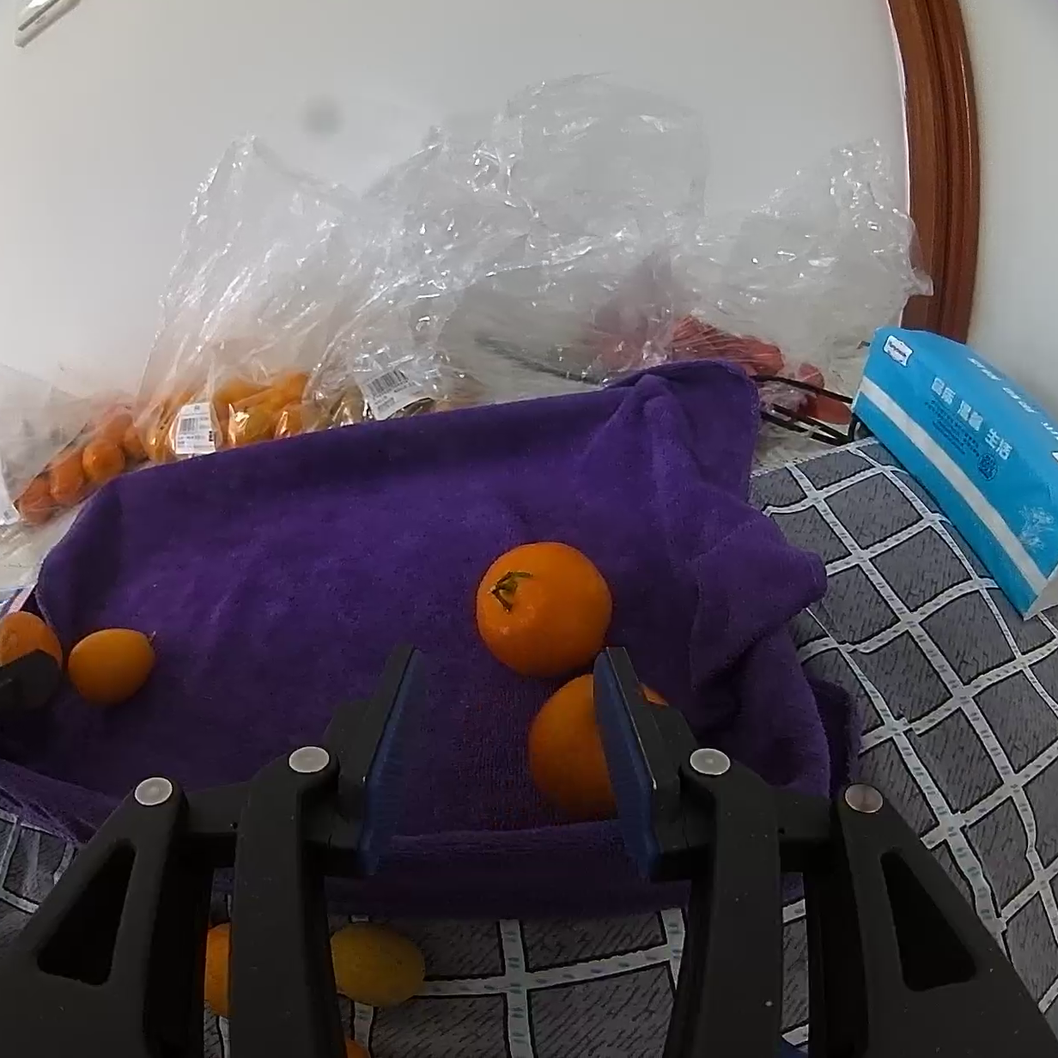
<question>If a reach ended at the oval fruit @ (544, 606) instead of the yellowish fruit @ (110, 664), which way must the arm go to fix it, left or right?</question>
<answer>left</answer>
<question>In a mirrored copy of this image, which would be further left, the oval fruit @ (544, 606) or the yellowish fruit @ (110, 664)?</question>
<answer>the oval fruit</answer>
